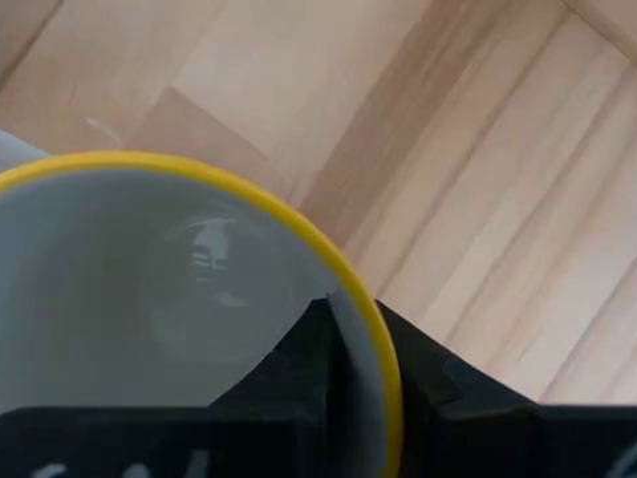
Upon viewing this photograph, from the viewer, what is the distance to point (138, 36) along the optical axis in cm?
15.5

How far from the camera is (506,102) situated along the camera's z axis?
18.4cm

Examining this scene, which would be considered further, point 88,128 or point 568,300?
point 568,300

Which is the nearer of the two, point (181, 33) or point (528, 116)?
point (181, 33)

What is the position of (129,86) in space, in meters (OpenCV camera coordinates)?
(-0.069, -0.056, 0.156)

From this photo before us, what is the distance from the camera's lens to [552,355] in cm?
19.9

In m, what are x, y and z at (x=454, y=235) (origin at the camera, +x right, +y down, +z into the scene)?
(0.058, -0.001, 0.185)

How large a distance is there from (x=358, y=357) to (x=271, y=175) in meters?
0.10

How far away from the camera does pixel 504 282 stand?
19.1 centimetres

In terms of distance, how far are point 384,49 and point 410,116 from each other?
0.03 meters

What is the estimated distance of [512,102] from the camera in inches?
7.27

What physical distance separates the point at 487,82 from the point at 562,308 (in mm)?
106

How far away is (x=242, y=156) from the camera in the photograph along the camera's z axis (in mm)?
166

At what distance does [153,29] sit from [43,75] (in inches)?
1.65

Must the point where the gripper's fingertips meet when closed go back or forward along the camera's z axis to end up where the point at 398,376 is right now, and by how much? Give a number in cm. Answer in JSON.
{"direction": "back", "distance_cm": 3.6}

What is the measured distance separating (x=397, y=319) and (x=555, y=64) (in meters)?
0.16

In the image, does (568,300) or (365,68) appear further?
(568,300)

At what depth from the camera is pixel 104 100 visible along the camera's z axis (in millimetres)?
155

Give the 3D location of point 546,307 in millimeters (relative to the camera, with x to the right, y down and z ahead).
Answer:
(103, 31, 196)

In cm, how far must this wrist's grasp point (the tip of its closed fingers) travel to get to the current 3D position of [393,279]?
7.6

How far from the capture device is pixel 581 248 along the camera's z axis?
0.646ft

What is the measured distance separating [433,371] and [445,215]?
12.3 cm

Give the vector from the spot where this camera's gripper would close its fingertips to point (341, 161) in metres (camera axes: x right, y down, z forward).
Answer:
(0.001, -0.050, 0.064)

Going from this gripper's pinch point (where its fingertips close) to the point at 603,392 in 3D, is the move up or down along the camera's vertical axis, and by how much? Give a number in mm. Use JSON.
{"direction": "down", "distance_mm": 54}

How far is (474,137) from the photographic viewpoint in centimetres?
18.3
